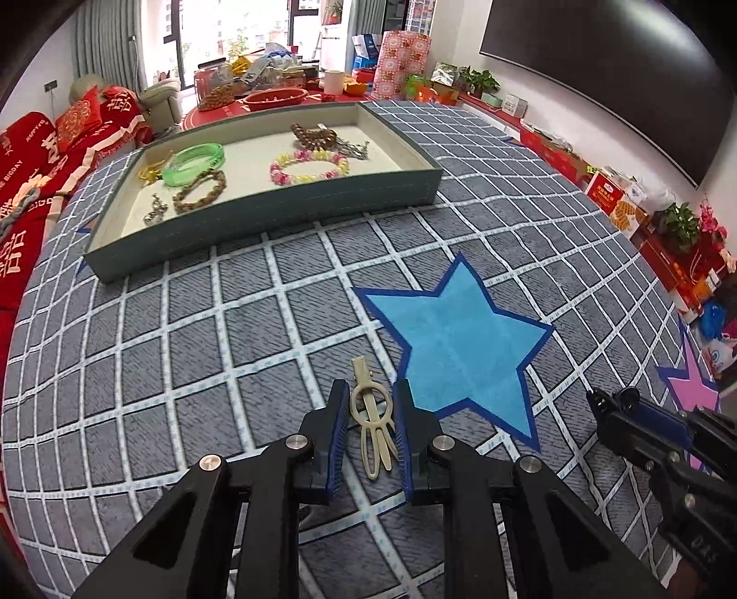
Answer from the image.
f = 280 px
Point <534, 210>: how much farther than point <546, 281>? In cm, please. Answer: 6
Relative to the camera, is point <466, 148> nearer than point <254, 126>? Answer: No
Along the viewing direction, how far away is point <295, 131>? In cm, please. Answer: 25
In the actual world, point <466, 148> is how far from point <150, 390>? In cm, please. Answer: 42
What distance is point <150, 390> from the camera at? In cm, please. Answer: 12
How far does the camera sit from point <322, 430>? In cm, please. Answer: 9
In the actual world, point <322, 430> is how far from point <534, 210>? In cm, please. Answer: 30
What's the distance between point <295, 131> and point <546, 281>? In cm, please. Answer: 28
